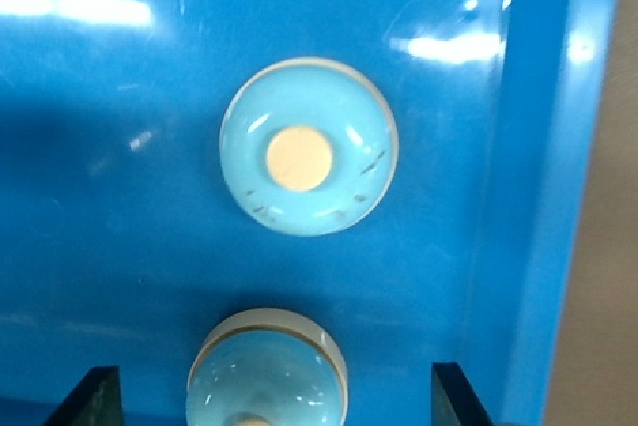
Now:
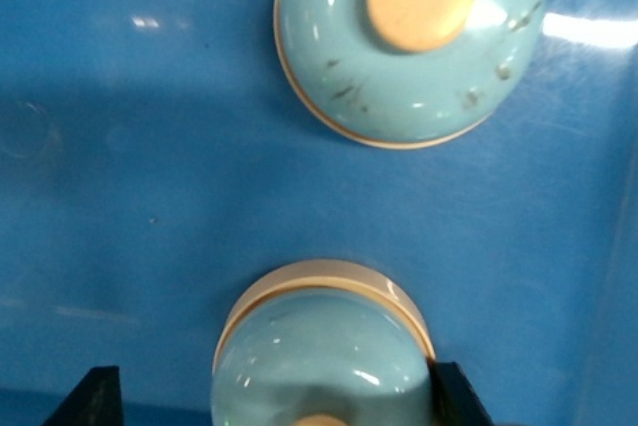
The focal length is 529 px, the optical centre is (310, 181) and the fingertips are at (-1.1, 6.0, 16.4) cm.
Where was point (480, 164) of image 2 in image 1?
[369, 240]
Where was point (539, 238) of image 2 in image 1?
[417, 292]
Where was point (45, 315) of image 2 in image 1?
[53, 339]
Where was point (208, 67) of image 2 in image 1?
[180, 175]
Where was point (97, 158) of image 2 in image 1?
[100, 235]
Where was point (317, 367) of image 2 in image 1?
[257, 385]
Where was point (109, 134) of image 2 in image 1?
[108, 220]
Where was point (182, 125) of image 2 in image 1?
[162, 215]
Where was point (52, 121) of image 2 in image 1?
[68, 211]
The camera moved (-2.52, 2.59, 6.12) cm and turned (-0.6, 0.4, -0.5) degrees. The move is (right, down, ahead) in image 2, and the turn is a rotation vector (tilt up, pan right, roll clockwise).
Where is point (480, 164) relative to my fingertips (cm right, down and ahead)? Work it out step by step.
Match in image 1: (369, 240)
Lens distortion: small
With the camera's turn undone = (369, 240) rotated by (0.6, -0.4, 0.5) degrees = (365, 235)
Shift in x = 365 - 480 = -115 px
Pixels from centre = 365 - 310 = 55 px
Depth = (focal length · move right - pixels from centre · move ahead) / shift = (529 · (-2.52) - 55 · 6.12) / (-115) = (-1333.08 - 336.6) / (-115) = -1669.68 / (-115) = 14.5 cm
Right of the camera = (x - centre x) · depth / focal length = (480 - 310) · 14.5 / 529 = 4.7 cm
Down from the camera = (y - centre y) · depth / focal length = (164 - 181) · 14.5 / 529 = -0.5 cm
Offset = (right, down, depth) - fingertips = (4.7, -0.5, 14.5) - (-1.1, 6.0, 16.4) = (5.8, -6.5, -1.9) cm
Would closing now pinch that exact spot? no
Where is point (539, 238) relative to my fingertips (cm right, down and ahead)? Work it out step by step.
Match in image 1: (417, 292)
Lens distortion: small
With the camera's turn undone = (417, 292) rotated by (0.6, -0.4, 0.5) degrees = (412, 287)
Shift in x = 412 - 539 = -127 px
Pixels from centre = 412 - 310 = 102 px
Depth = (focal length · move right - pixels from centre · move ahead) / shift = (529 · (-2.52) - 102 · 6.12) / (-127) = (-1333.08 - 624.24) / (-127) = -1957.32 / (-127) = 15.4 cm
Right of the camera = (x - centre x) · depth / focal length = (539 - 310) · 15.4 / 529 = 6.7 cm
Down from the camera = (y - centre y) · depth / focal length = (238 - 181) · 15.4 / 529 = 1.7 cm
Offset = (right, down, depth) - fingertips = (6.7, 1.7, 15.4) - (-1.1, 6.0, 16.4) = (7.8, -4.3, -1.0) cm
Would closing now pinch that exact spot? no
